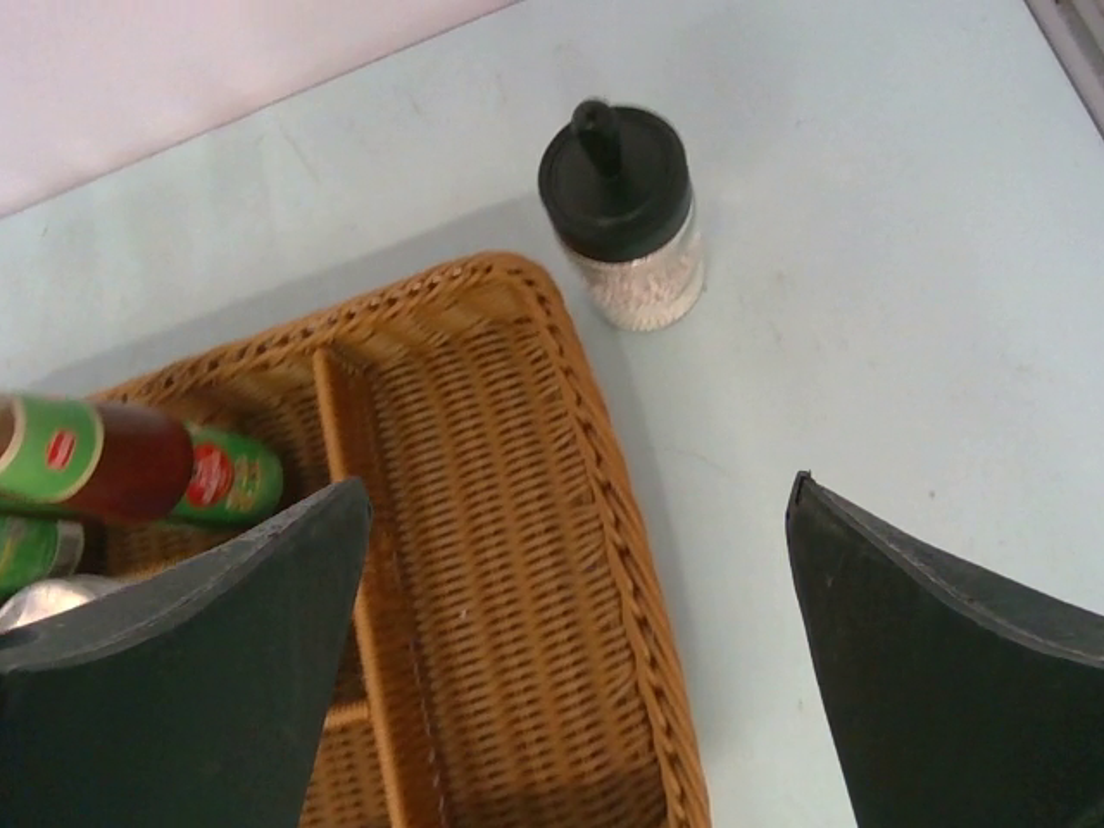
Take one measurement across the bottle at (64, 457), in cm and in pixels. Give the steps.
Real size ~ 4.0 cm
Endpoints: (58, 502), (74, 400)
Apparent size = sqrt((74 - 58)**2 + (502 - 400)**2) = 103 px
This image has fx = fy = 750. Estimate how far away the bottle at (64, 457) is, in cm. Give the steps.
Depth = focal length * real size / apparent size = 750 * 4.0 / 103 = 29.1 cm
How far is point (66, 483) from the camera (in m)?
0.284
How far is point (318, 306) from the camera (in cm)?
44.6
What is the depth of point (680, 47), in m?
0.434
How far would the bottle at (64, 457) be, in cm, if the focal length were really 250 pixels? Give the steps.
Depth = focal length * real size / apparent size = 250 * 4.0 / 103 = 9.7 cm
